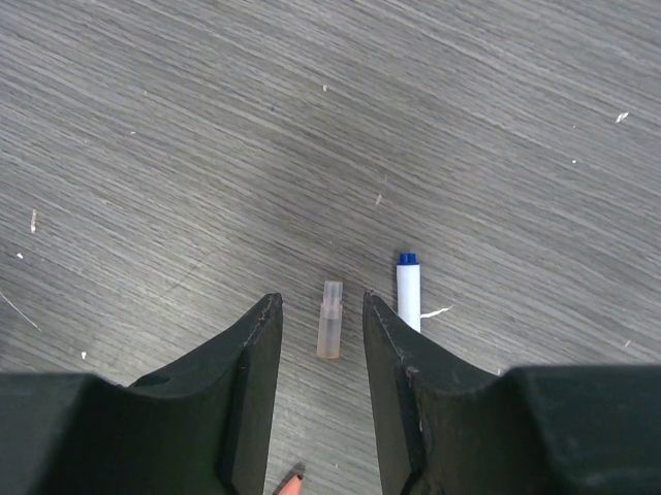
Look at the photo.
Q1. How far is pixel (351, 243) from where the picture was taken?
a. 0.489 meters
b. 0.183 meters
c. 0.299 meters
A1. b

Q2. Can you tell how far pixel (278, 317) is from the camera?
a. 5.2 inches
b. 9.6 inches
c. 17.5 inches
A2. a

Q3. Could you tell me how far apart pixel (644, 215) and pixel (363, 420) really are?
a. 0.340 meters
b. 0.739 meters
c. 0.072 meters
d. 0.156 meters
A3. d

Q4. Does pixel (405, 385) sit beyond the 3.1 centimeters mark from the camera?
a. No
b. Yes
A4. b

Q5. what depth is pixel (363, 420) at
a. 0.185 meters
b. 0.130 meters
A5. a

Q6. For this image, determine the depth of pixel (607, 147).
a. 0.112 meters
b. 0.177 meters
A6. b

